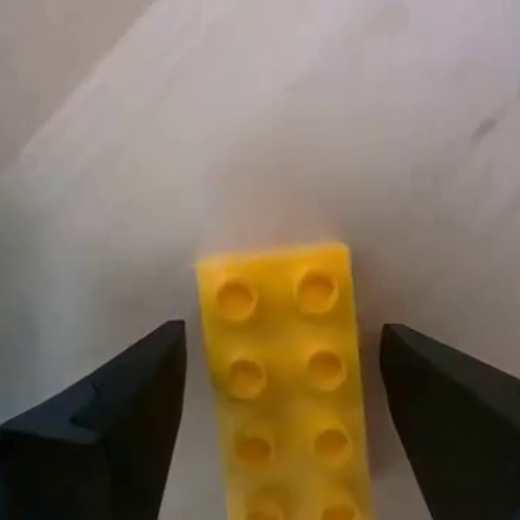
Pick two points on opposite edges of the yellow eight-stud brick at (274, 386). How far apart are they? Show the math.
Physical size ≈ 2.9 cm
Opposite edges: (216, 393), (361, 378)
Size in the image = √((361 − 216)² + (393 − 378)²) = 146 px
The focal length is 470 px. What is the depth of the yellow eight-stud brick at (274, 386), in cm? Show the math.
Depth = focal length × physical size ÷ size in the image = 470 × 2.9 ÷ 146 = 9.3 cm
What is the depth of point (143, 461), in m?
0.075
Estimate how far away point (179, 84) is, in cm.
11.2
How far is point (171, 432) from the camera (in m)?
0.092
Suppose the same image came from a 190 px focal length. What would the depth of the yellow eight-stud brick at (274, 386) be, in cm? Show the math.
Depth = focal length × physical size ÷ size in the image = 190 × 2.9 ÷ 146 = 3.8 cm
